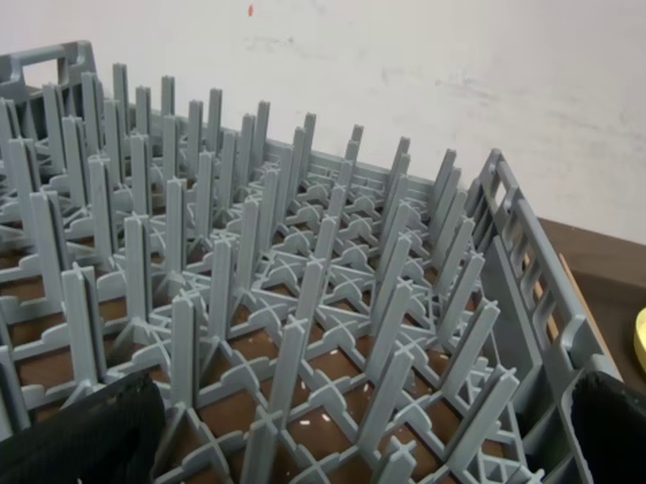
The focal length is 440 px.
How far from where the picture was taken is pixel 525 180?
572mm

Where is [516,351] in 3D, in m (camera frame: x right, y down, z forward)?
(0.138, 0.078, 0.300)

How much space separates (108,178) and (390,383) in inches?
9.89

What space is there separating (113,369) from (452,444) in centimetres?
19.8

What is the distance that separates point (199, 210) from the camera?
0.386m

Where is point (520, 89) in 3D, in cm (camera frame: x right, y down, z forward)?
(24.4, -18.9, 51.9)

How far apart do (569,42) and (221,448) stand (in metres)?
0.548

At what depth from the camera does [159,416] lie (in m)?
0.098

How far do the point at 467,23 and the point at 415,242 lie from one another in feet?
0.894

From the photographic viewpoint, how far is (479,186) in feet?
1.651

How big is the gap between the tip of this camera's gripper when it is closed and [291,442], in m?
0.163

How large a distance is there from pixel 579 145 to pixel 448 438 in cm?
44.8

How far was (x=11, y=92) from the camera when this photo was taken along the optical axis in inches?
16.44

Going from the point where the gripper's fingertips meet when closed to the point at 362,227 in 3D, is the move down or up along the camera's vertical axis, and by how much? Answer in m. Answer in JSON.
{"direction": "up", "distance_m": 0.048}

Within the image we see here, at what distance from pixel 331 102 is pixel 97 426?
1.748ft

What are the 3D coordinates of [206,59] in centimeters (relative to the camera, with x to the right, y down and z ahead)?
(-14.5, -22.9, 56.2)

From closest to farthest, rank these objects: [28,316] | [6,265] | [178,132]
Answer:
1. [28,316]
2. [6,265]
3. [178,132]

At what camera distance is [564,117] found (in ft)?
1.725

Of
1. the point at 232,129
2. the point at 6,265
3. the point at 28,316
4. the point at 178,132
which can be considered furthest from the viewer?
the point at 232,129

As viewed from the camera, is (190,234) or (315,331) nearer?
(315,331)

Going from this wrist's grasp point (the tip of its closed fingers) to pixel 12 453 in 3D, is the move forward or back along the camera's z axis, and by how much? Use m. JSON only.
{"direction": "back", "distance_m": 0.031}

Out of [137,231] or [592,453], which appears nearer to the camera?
[592,453]

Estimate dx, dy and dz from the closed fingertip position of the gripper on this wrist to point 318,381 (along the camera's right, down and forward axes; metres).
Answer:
(-0.010, 0.054, 0.182)

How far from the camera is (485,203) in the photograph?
0.466 m

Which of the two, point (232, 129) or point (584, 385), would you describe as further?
point (232, 129)

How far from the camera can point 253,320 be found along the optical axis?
1.050 feet

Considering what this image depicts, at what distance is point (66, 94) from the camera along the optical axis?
0.494 meters
